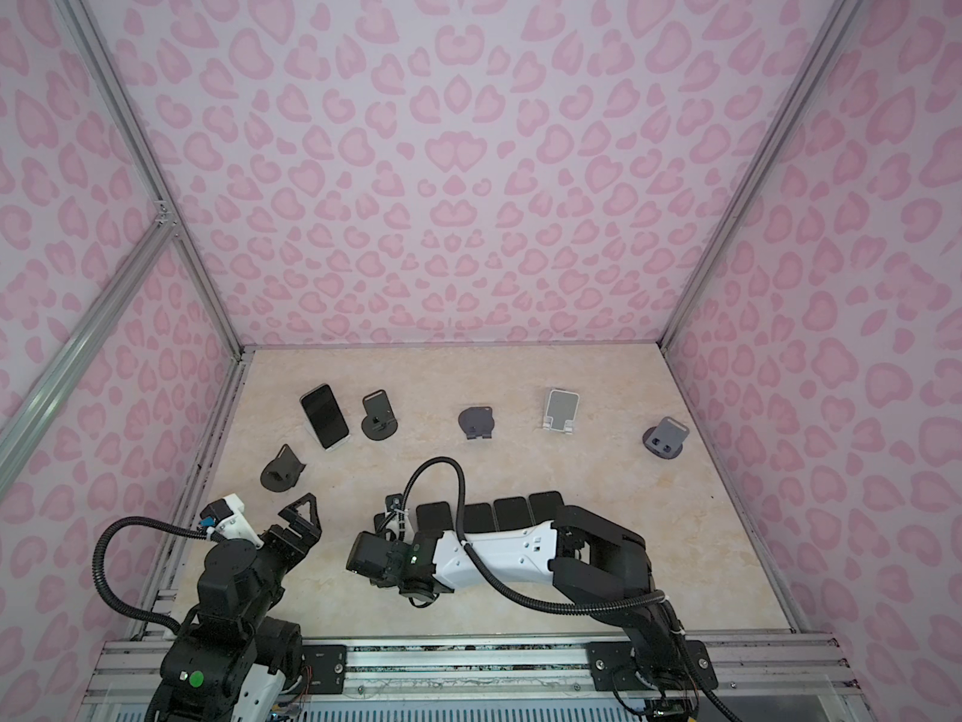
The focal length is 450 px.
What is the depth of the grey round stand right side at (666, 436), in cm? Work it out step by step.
Opposite edges: (656, 456), (675, 417)
Physical size: about 9.4 cm
Apparent size = sqrt((675 - 656)^2 + (456 - 417)^2) = 43 px
Distance from the camera = focal length * physical size / apparent size = 450 * 9.4 / 43 = 98.4 cm
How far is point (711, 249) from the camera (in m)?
1.030
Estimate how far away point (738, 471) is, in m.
1.016
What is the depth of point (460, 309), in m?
1.173
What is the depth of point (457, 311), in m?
1.179
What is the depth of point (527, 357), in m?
1.222
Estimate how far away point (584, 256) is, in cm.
106.7
